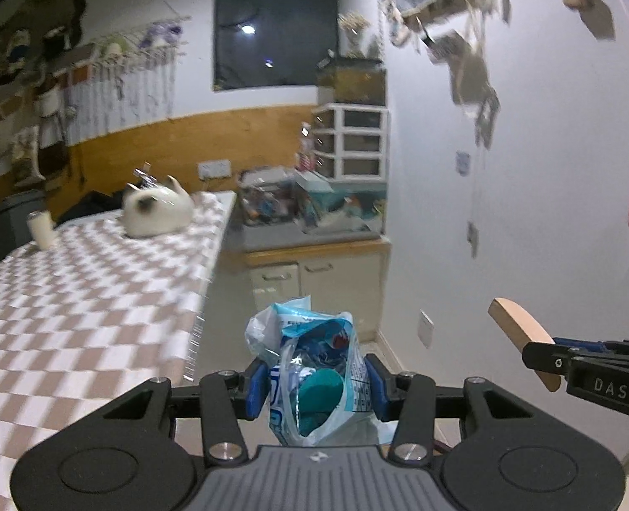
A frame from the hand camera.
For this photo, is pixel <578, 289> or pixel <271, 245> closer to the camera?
pixel <578, 289>
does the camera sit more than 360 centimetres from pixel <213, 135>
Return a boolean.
False
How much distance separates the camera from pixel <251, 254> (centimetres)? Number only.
113.9
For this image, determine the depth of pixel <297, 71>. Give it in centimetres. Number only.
150.7
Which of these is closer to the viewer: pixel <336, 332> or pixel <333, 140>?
pixel <336, 332>
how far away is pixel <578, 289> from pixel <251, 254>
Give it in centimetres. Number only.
101.3
